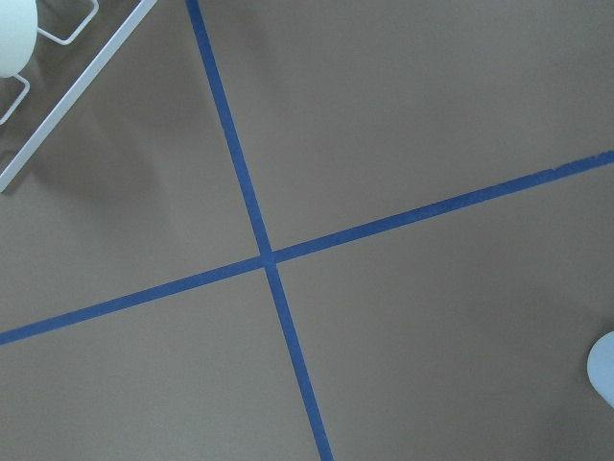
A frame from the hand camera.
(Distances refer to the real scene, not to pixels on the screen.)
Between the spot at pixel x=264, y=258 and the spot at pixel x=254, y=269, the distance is 12 millimetres.
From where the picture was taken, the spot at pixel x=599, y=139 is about 343 millimetres away.
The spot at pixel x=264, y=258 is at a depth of 364 millimetres.
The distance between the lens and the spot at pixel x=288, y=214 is 362 millimetres.
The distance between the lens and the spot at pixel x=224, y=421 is 370 millimetres.
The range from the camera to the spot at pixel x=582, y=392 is 348 millimetres.
